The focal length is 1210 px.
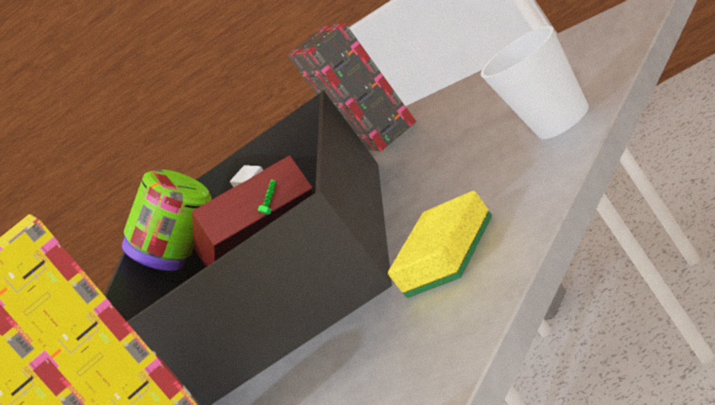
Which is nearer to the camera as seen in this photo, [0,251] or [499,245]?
[0,251]

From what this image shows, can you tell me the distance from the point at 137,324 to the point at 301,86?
2732mm

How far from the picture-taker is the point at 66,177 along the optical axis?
13.763 ft

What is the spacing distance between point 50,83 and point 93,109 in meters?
0.164

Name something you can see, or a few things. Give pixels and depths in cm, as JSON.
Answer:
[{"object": "box", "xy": [242, 208], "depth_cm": 139.1}, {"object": "bolt", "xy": [268, 198], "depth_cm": 138.5}]

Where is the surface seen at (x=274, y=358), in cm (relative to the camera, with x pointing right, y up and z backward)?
(-8.3, -15.5, -120.8)

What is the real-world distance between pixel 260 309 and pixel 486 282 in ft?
0.823

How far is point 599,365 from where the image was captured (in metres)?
2.562

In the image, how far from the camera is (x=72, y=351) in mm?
821

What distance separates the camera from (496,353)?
37.04 inches

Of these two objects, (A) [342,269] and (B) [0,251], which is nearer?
(B) [0,251]

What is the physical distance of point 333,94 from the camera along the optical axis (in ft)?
5.224

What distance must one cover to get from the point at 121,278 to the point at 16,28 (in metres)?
2.771

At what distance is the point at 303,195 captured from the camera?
4.634 feet

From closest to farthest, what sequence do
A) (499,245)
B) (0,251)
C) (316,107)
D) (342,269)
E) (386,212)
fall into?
(0,251) < (499,245) < (342,269) < (386,212) < (316,107)

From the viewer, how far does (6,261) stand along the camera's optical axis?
80.1cm

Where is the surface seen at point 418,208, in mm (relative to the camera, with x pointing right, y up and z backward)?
(67, -7, -1323)

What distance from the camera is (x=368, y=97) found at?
158.8 cm
